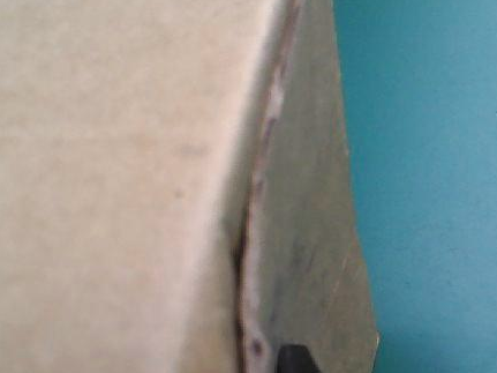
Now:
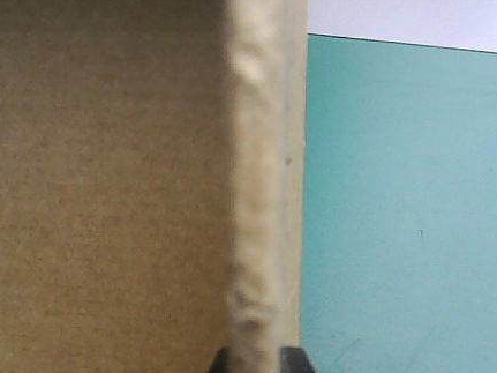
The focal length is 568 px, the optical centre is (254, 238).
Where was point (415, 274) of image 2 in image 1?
[473, 172]
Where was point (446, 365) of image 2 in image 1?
out of view
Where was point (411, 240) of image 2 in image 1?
[464, 106]
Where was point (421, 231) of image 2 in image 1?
[486, 85]
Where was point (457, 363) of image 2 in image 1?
out of view
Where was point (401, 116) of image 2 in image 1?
out of view
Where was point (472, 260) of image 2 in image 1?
out of view
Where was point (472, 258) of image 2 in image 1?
out of view
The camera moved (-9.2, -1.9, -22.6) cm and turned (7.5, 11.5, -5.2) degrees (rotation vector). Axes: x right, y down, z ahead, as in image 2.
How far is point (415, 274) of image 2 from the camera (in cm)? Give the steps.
Same point in image 1: (473, 172)
Lens distortion: small
Without the rotation = (473, 172) rotated by (-7.5, -11.5, 5.2) degrees = (351, 262)
Shift in x = 351 - 415 = -64 px
Pixels from centre = 351 - 254 = 97 px
Depth = (focal length * move right - pixels from centre * move ahead) / shift = (568 * (-9.2) - 97 * (-22.6)) / (-64) = (-5225.6 - (-2192.2)) / (-64) = -3033.4 / (-64) = 47.4 cm
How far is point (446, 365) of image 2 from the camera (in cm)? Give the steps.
Same point in image 1: out of view, so can't triangulate
Estimated depth: about 43.9 cm
